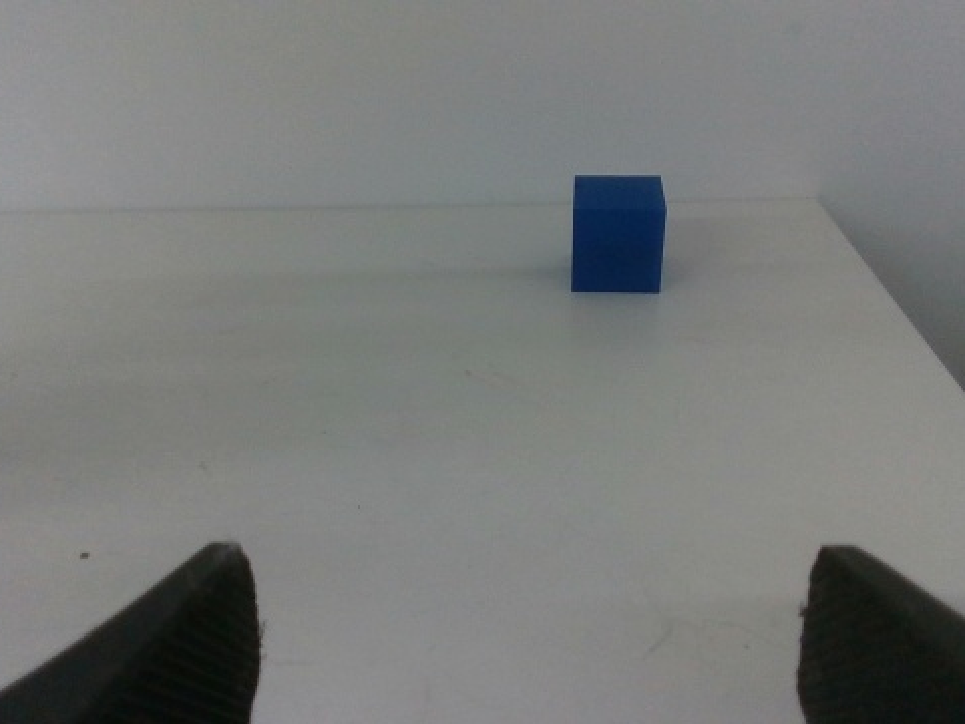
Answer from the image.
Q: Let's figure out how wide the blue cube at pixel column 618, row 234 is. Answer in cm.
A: 5cm
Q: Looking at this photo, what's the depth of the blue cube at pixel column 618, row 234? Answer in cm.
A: 50cm
